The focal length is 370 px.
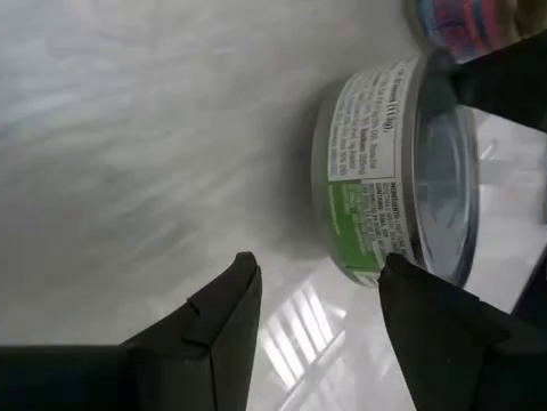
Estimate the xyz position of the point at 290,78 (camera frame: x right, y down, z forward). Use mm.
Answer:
(6, -43, 125)

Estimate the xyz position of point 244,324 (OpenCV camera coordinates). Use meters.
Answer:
(-0.006, 0.026, 0.081)

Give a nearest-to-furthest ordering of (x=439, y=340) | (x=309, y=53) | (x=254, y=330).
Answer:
1. (x=439, y=340)
2. (x=254, y=330)
3. (x=309, y=53)

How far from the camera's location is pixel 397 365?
0.218 metres

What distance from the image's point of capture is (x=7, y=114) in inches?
3.02

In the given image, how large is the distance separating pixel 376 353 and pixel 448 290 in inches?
5.39

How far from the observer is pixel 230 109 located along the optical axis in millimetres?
112

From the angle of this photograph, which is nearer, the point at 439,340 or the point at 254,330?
the point at 439,340

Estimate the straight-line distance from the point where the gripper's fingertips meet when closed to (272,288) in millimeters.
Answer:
32

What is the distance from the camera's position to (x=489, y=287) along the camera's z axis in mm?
313

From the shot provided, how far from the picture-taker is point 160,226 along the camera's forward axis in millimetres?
103

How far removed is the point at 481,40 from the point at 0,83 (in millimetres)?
170

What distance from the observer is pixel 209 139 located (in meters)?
0.108

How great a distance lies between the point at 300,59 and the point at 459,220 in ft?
0.289

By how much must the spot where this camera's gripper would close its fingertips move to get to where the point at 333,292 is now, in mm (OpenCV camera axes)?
(13, 18, 53)

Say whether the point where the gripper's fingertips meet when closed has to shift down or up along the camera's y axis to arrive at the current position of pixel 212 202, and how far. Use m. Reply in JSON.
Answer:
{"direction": "up", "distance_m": 0.021}

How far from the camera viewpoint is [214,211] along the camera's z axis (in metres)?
0.114

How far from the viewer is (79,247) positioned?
90mm

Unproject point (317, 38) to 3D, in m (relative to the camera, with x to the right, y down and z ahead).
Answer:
(0.016, -0.059, 0.130)

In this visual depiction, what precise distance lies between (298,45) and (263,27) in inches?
0.61

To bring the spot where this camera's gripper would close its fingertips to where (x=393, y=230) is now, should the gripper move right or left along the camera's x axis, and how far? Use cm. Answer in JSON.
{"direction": "right", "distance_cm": 2.1}

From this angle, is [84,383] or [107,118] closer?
[84,383]

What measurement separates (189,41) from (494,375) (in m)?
0.100

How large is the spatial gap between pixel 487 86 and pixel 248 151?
111 millimetres

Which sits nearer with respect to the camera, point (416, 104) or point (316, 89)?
point (416, 104)

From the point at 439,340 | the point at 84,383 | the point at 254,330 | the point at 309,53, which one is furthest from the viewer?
the point at 309,53

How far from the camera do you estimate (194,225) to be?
0.110m
